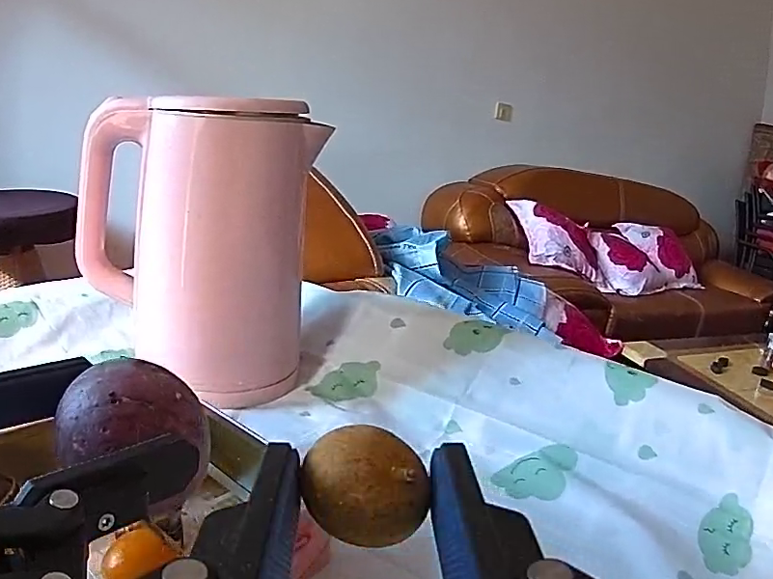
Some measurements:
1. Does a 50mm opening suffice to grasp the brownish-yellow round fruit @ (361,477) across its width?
Yes.
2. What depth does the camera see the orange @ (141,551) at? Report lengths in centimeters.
23.6cm.
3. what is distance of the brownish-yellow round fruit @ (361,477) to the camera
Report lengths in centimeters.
11.3cm.
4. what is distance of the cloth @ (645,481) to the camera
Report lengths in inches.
14.6in.
